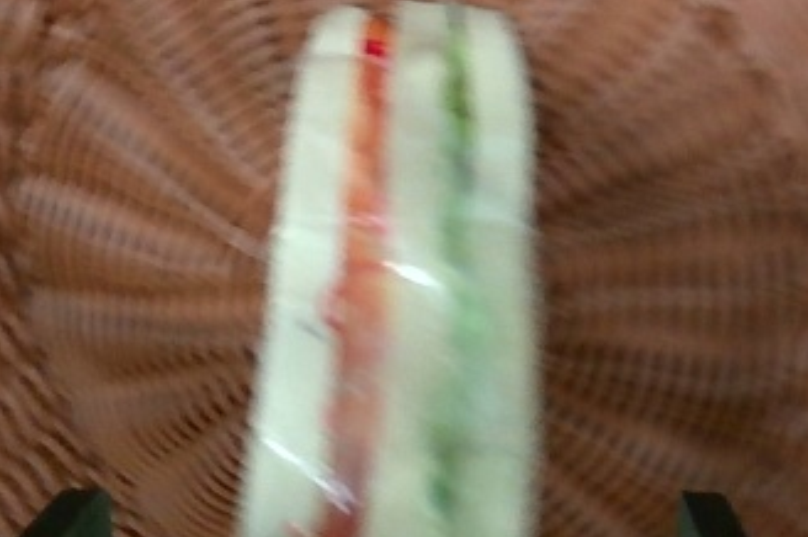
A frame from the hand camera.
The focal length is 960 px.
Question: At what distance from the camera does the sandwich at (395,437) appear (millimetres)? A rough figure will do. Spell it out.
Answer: one hundred sixty-two millimetres

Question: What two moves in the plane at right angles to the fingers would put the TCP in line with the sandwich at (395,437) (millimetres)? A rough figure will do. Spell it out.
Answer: one millimetre left, twelve millimetres up

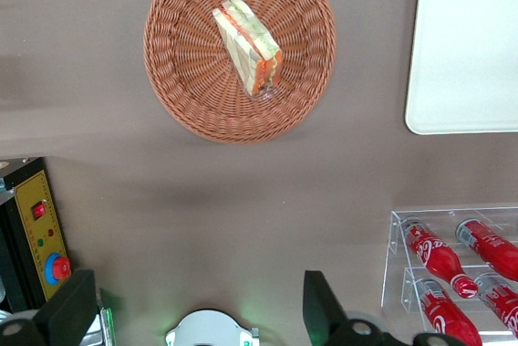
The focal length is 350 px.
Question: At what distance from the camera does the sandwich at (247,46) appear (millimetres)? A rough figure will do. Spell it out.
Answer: four hundred eighty millimetres

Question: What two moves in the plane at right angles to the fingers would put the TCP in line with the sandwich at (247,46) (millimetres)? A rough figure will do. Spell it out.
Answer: forty millimetres right, one hundred fifty-five millimetres up

